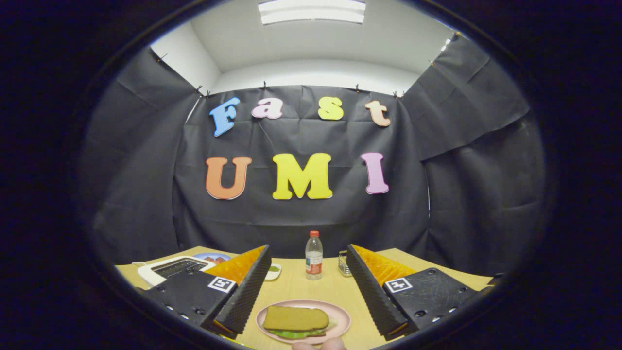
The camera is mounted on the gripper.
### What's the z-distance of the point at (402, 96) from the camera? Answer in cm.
113.8

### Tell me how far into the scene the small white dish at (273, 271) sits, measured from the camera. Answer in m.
0.501

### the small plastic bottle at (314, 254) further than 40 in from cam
Nope.

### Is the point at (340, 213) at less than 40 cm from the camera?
Nope.

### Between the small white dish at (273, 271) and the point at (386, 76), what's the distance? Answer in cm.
211.8

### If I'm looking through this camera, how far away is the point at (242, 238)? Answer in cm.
77.9

